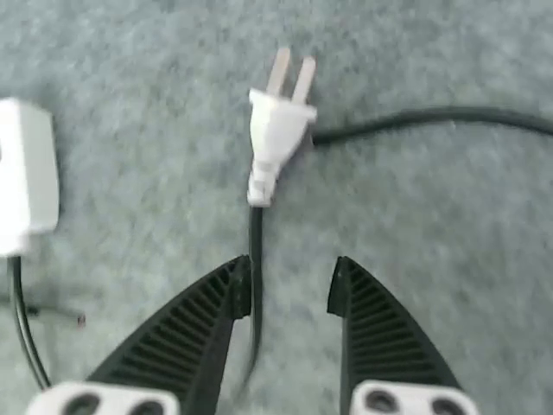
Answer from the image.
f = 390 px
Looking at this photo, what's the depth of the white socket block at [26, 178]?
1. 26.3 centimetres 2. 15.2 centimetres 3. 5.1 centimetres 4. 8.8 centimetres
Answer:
2
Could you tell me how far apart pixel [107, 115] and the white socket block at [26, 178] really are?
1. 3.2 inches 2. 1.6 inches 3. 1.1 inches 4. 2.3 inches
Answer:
2
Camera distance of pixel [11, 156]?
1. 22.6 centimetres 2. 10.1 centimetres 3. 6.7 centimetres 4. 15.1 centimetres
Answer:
4
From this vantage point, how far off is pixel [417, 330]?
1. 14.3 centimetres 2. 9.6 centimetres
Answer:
2
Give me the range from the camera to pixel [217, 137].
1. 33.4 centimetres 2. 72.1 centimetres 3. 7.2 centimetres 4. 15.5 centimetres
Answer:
4
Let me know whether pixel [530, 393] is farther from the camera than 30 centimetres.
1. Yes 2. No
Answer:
2
